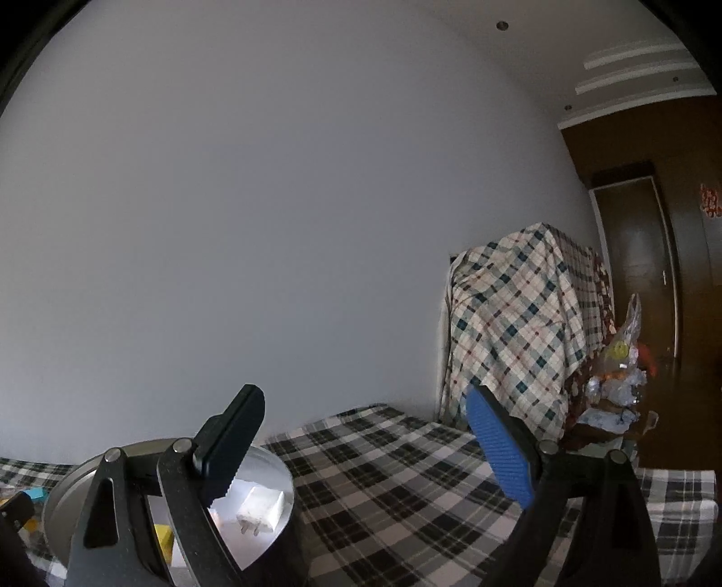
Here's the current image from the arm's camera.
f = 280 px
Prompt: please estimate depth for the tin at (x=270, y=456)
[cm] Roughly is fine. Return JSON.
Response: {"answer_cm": 23}

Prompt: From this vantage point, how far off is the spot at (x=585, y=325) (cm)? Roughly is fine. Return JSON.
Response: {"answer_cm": 71}

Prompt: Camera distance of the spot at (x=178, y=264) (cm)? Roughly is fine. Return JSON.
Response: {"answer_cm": 34}

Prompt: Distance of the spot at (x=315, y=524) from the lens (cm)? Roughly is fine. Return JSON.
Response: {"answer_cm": 20}

